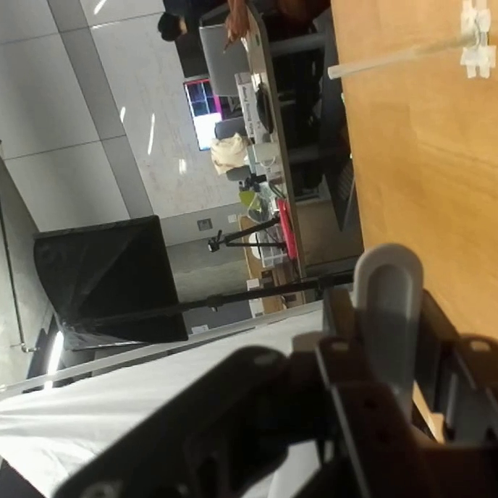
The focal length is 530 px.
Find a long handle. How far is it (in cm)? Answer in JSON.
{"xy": [418, 51], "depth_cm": 33.1}
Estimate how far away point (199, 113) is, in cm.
495.7
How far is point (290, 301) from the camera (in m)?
2.94
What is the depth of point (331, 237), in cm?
319.3
